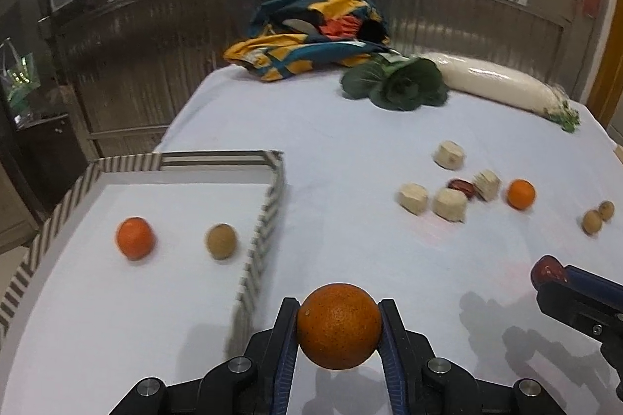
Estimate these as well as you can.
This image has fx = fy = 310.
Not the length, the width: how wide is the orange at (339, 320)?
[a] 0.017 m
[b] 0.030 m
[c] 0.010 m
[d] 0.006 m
[b] 0.030 m
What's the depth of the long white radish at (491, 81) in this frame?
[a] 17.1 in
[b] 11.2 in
[a] 17.1 in
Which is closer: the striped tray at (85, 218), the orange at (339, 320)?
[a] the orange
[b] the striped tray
[a] the orange
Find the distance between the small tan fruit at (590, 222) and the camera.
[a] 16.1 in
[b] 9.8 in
[b] 9.8 in
